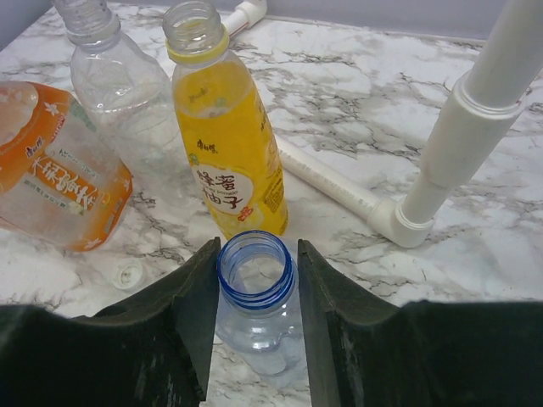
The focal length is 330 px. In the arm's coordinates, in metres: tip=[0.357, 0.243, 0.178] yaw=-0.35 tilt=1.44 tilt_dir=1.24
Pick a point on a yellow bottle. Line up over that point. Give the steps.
Yellow bottle: at (226, 133)
Where the gripper would land: (261, 249)
Offset right in the picture ≈ -0.021 m
Offset up in the picture ≈ 0.073 m
Picture right, in the arm's axes = (cos(yaw), sin(yaw)) = (cos(-0.35), sin(-0.35)) = (0.939, -0.343)
Picture up, in the arm's axes = (-sin(yaw), cos(yaw)) = (0.343, 0.939)
Move = offset right · picture right + offset up · picture up = -0.021 · (0.939, -0.343) + 0.073 · (0.343, 0.939) = (0.005, 0.076) m
Goal = tip + move = (0.357, 0.243) + (0.005, 0.076) = (0.362, 0.319) m
Length of the move = √(0.005² + 0.076²) = 0.076 m
Lined up before the move (within 0.02 m)? 0.076 ≥ 0.02, so no
